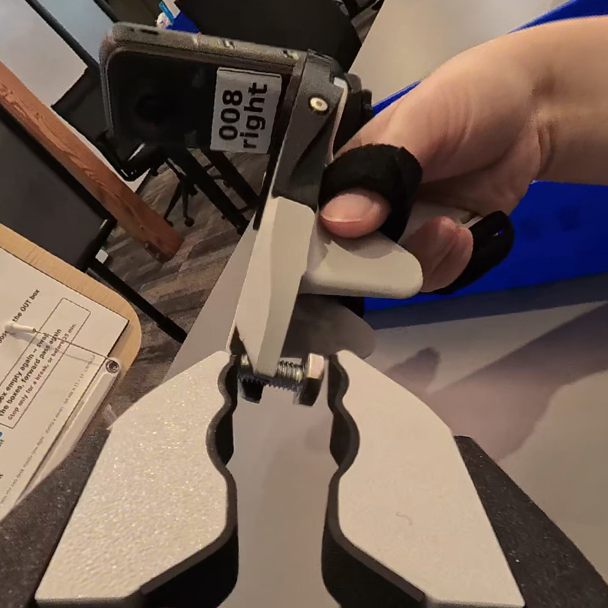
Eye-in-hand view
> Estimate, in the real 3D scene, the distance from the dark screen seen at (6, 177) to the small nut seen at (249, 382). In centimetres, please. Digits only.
92.1
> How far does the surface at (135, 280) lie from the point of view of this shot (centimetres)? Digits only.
346.1
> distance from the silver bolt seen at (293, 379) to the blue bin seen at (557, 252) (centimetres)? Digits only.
26.9
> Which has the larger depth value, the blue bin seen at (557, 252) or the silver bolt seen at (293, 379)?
blue bin
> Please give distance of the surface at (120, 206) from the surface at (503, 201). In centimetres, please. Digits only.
312.3
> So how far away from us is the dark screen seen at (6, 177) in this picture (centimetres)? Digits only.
85.0
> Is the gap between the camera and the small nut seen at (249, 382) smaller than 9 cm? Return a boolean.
false
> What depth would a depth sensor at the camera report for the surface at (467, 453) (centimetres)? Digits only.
8.7
